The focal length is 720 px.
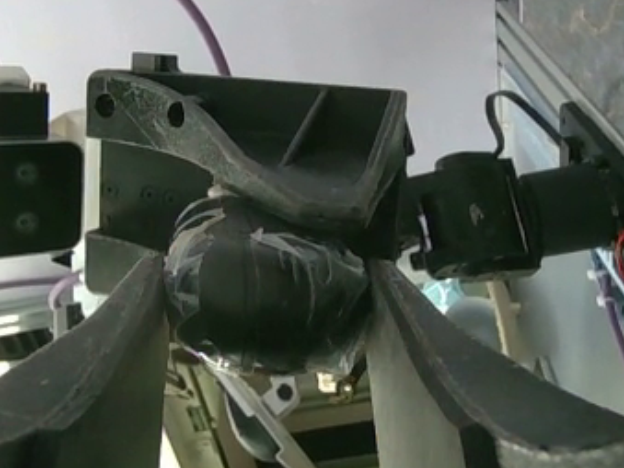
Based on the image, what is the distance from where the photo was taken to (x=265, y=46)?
760mm

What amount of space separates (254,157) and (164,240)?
0.217ft

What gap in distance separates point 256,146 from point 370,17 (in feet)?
1.960

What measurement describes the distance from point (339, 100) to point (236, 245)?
8.7 centimetres

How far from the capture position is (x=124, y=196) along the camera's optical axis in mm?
239

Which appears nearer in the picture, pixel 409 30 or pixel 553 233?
pixel 553 233

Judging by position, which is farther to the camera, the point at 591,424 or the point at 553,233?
the point at 553,233

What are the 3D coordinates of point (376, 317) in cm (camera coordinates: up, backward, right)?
(-1.4, -12.5, 1.1)

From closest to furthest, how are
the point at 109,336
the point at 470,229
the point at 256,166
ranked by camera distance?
the point at 109,336 < the point at 256,166 < the point at 470,229

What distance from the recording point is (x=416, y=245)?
1.615 ft

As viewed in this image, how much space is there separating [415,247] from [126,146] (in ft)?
0.983

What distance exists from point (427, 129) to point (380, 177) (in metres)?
0.684

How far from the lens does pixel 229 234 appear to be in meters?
0.137

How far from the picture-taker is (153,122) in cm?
21.0

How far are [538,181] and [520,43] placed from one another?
23.8 centimetres

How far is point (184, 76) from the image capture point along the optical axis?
0.219m

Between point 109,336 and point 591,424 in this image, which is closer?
point 591,424

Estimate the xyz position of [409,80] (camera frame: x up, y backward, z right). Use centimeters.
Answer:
(17.2, -79.5, 10.8)

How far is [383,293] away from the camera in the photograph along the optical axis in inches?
4.99

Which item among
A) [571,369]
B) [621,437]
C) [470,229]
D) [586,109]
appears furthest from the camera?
[571,369]

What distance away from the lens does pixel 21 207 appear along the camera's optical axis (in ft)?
0.823

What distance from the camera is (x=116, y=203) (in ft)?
0.788

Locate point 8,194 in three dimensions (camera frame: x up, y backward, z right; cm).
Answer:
(1.4, -24.7, -10.6)
